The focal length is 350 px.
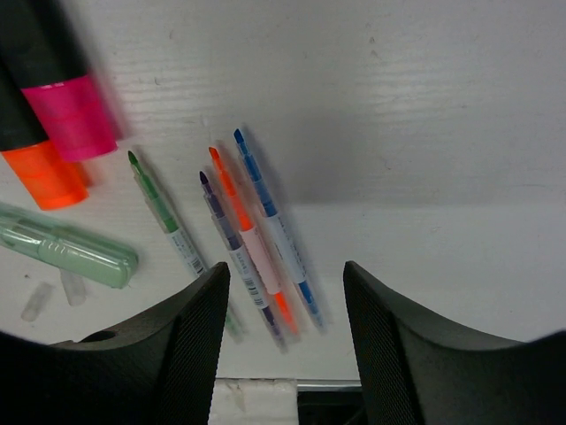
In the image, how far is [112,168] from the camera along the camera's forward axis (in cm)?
17.0

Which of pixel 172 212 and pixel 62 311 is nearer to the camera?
pixel 172 212

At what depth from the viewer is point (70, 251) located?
188mm

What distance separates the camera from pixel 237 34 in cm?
13.3

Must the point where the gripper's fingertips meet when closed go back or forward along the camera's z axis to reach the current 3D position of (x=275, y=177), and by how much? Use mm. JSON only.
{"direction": "forward", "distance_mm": 20}

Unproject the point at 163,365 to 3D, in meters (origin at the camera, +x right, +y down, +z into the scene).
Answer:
(-0.027, 0.031, 0.072)

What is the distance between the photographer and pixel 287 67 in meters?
0.140

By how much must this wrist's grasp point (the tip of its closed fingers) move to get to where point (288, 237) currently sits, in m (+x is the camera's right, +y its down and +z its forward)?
(0.001, -0.007, 0.039)

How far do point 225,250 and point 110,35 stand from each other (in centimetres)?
11.4

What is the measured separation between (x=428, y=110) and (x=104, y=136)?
0.455ft

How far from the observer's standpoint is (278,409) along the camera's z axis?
0.947 feet

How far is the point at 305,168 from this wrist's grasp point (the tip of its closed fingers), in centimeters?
4.5

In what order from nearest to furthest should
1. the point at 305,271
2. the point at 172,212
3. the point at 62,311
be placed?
the point at 172,212 → the point at 305,271 → the point at 62,311

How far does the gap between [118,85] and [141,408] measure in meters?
0.132

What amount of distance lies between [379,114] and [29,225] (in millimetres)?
189

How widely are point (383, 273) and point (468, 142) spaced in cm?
8.6

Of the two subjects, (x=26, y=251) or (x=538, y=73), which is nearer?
(x=538, y=73)

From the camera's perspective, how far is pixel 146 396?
6.4 cm

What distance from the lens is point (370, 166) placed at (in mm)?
163

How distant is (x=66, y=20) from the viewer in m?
0.133

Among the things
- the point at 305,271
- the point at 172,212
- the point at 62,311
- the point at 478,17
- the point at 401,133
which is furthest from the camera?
the point at 62,311

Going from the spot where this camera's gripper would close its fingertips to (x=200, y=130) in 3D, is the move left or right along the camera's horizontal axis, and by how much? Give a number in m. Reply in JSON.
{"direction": "left", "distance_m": 0.039}

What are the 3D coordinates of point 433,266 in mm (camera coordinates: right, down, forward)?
(82, 27, 198)

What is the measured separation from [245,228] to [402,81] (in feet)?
0.334

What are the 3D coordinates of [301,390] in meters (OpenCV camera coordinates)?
(0.009, 0.140, 0.281)

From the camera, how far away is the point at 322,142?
0.158 metres

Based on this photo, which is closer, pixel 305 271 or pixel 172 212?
pixel 172 212
